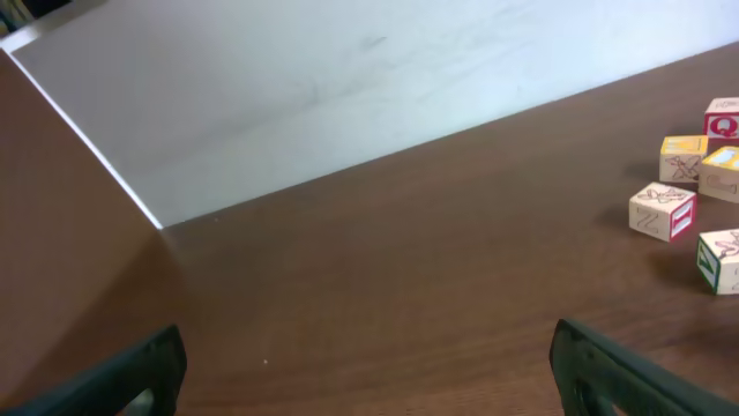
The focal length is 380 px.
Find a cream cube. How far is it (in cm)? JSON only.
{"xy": [663, 203], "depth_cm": 28.0}
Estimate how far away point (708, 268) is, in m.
0.242
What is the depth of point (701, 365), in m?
0.211
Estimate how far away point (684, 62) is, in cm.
51.4
